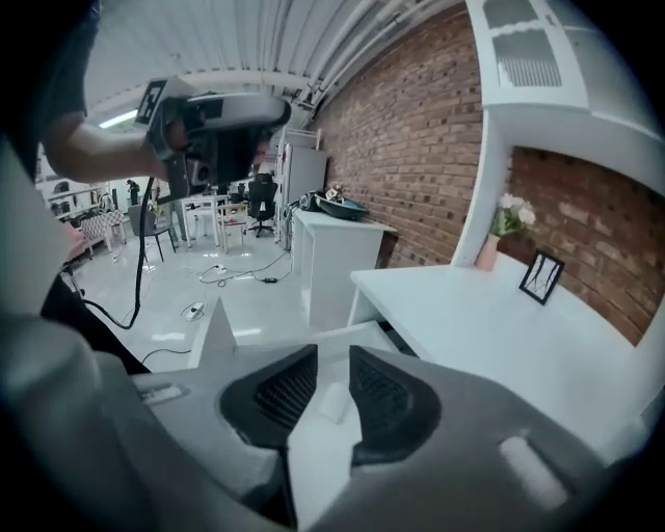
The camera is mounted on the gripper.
What's the z-distance of pixel (399, 304) from the camera?
a) 90.4 centimetres
b) 13.2 centimetres
c) 47.6 centimetres
d) 25.1 centimetres
=> d
How far do you reckon pixel (262, 204) is from pixel (399, 304)?
a) 59.6 centimetres
b) 29.2 centimetres
c) 248.3 centimetres
d) 121.7 centimetres
=> c
closer to camera: pixel (399, 201) or pixel (294, 193)?
a) pixel (294, 193)
b) pixel (399, 201)
=> b
Between pixel (392, 243) and pixel (195, 293), how far is it?
a) 268.8 centimetres
b) 409.1 centimetres
c) 176.7 centimetres
=> c
Work out whether pixel (262, 204) or pixel (392, 243) is the more distant one.
a) pixel (392, 243)
b) pixel (262, 204)
=> b
